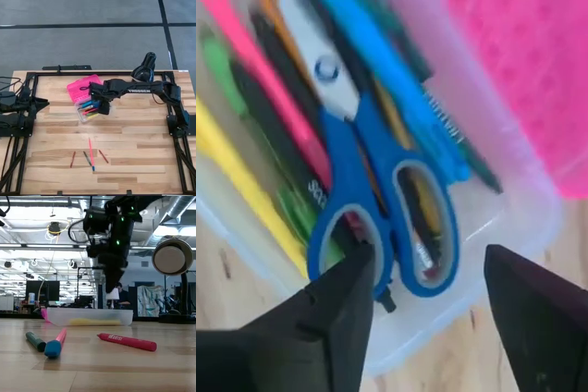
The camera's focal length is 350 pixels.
Input: If you measured from the camera, would pixel [321, 232] or pixel [420, 313] be closer?
[a] pixel [321, 232]
[b] pixel [420, 313]
Output: [a] pixel [321, 232]
Input: How much distance lies between the blue-handled scissors seen at [374, 196] and pixel [404, 55], point to point?
[a] 3.7 centimeters
[b] 7.0 centimeters
Output: [b] 7.0 centimeters
Input: How far away from the viewer does the blue-handled scissors seen at [374, 196] sit?
[a] 16.4 centimeters
[b] 7.5 centimeters
[c] 35.9 centimeters
[d] 3.4 centimeters
Output: [a] 16.4 centimeters
Input: Looking at this photo, what's the depth of pixel [404, 55]?
[a] 17.0 centimeters
[b] 11.6 centimeters
[c] 25.0 centimeters
[d] 7.9 centimeters
Output: [a] 17.0 centimeters
Input: the depth at pixel [232, 134]?
[a] 5.4 centimeters
[b] 9.7 centimeters
[c] 17.1 centimeters
[d] 3.1 centimeters
Output: [c] 17.1 centimeters
